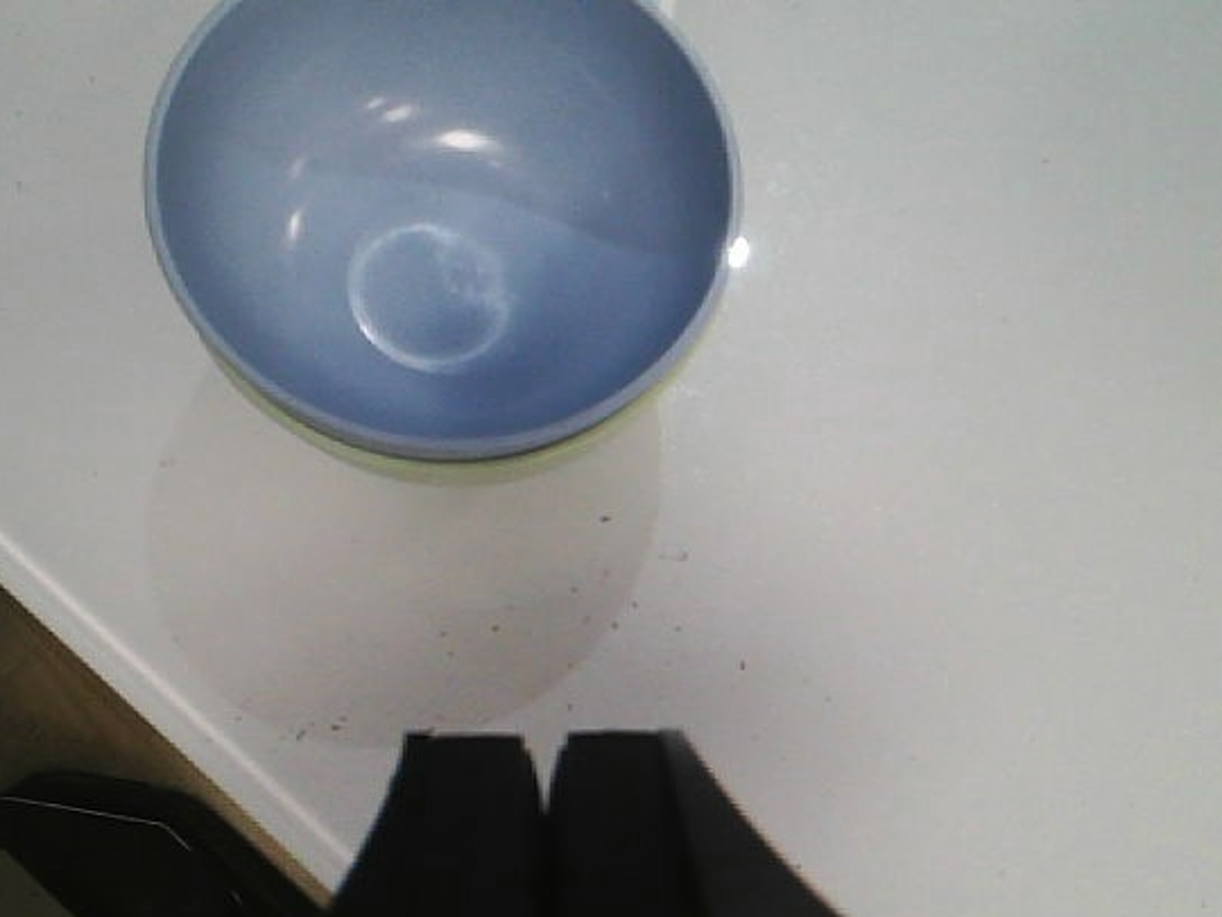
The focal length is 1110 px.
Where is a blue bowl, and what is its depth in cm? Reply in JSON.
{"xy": [444, 216], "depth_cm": 32.1}
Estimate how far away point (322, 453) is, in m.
0.313
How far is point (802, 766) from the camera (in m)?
0.286
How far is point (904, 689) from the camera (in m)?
0.293
